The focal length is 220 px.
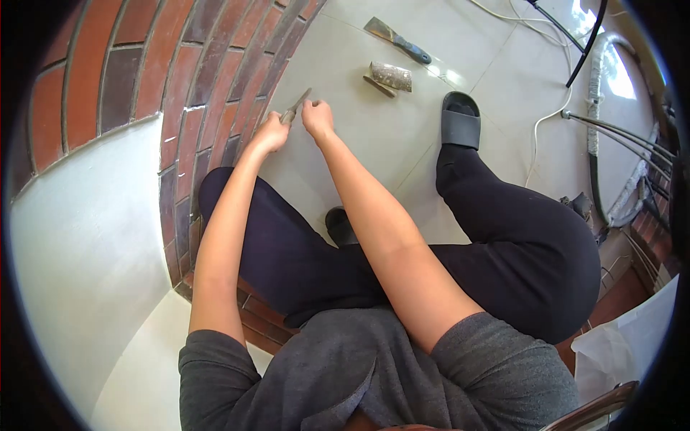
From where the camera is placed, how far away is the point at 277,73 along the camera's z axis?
521 millimetres

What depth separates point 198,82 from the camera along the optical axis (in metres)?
0.280

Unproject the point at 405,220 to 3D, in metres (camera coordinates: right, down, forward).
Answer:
(0.082, 0.018, 0.312)

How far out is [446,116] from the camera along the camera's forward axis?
49.9 cm

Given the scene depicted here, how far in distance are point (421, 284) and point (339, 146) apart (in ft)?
0.893

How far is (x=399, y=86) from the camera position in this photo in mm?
496

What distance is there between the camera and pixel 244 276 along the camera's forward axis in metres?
0.417

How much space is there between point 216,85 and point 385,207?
0.404m

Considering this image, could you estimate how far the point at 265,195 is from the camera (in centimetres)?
44.8

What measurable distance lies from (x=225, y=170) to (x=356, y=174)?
1.062 feet

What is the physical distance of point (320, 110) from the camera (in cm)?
43.8

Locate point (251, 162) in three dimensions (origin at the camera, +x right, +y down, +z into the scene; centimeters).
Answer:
(-17.0, -8.1, 35.8)

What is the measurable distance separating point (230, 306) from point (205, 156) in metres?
0.371

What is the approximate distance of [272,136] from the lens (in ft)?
1.259

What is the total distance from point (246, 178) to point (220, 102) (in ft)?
0.701

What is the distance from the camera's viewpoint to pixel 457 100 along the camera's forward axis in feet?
1.551

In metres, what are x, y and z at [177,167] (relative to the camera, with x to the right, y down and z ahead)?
(-0.370, -0.088, 0.366)
